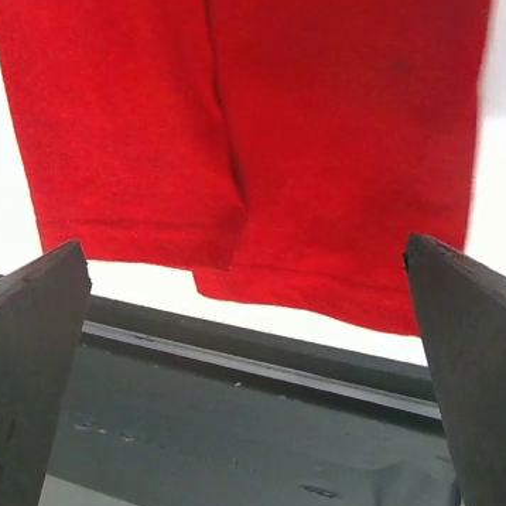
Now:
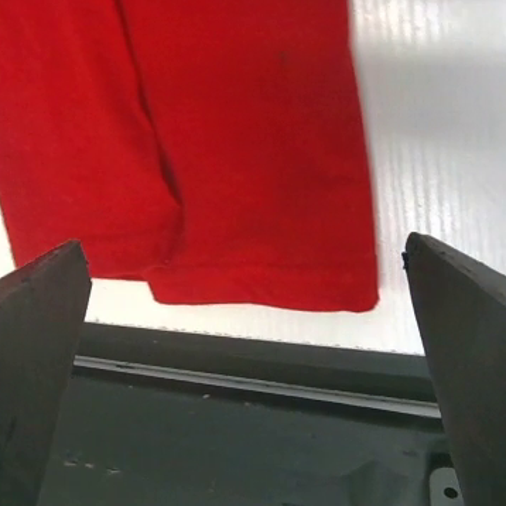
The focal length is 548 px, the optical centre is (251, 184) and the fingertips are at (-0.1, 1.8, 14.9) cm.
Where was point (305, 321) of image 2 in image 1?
[369, 337]
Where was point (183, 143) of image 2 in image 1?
[260, 142]
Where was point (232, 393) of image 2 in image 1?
[264, 383]
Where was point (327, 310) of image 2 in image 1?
[398, 333]
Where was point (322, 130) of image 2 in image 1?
[429, 153]
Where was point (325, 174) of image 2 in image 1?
[422, 198]
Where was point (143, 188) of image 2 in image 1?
[204, 182]
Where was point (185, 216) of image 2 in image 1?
[249, 216]
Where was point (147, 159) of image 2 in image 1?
[214, 152]
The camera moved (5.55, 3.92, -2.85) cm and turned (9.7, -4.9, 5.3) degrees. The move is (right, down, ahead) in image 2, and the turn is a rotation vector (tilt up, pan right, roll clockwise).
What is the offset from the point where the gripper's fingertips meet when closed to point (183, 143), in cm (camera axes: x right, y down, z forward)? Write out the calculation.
Same point in image 1: (260, 142)
Lens distortion: small
With the camera's turn undone = (260, 142) rotated by (-9.7, 4.9, -5.3) degrees = (308, 232)
Shift in x = 308 - 183 = 125 px
Pixels from centre = 308 - 251 = 57 px
Depth = (focal length × move right - pixels from centre × move ahead) / shift = (548 × 5.55 - 57 × (-2.85)) / 125 = (3041.4 - (-162.45)) / 125 = 3203.85 / 125 = 25.6 cm
Right of the camera = (x - centre x) × depth / focal length = (183 - 251) × 25.6 / 548 = -3.2 cm
Down from the camera = (y - centre y) × depth / focal length = (143 - 184) × 25.6 / 548 = -1.9 cm
Offset = (right, down, depth) - fingertips = (-3.2, -1.9, 25.6) - (-0.1, 1.8, 14.9) = (-3.1, -3.7, 10.7) cm
Would the fingertips close on that exact spot? no
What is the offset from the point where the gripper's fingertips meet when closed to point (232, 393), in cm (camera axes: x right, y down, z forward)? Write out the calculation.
Same point in image 1: (264, 383)
Lens distortion: small
With the camera's turn undone = (264, 383) rotated by (-9.7, 4.9, -5.3) degrees = (339, 493)
Shift in x = 339 - 232 = 107 px
Pixels from centre = 339 - 251 = 88 px
Depth = (focal length × move right - pixels from centre × move ahead) / shift = (548 × 5.55 - 88 × (-2.85)) / 107 = (3041.4 - (-250.8)) / 107 = 3292.2 / 107 = 30.8 cm
Right of the camera = (x - centre x) × depth / focal length = (232 - 251) × 30.8 / 548 = -1.1 cm
Down from the camera = (y - centre y) × depth / focal length = (393 - 184) × 30.8 / 548 = 11.7 cm
Offset = (right, down, depth) - fingertips = (-1.1, 11.7, 30.8) - (-0.1, 1.8, 14.9) = (-1.0, 9.9, 15.9) cm
Would the fingertips close on that exact spot? no
